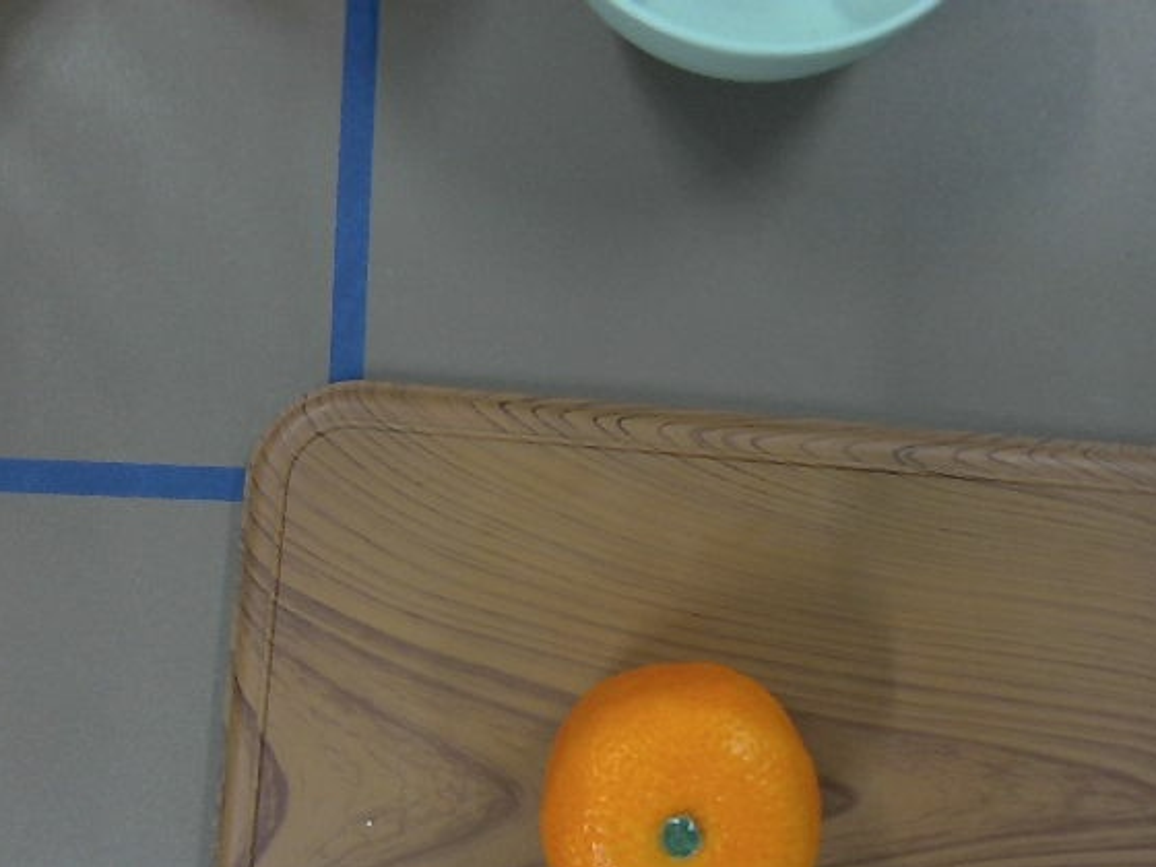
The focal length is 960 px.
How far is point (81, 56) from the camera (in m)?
0.289
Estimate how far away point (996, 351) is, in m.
0.295
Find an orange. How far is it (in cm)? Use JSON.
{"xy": [682, 799], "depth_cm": 22.3}
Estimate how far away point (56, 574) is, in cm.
28.2
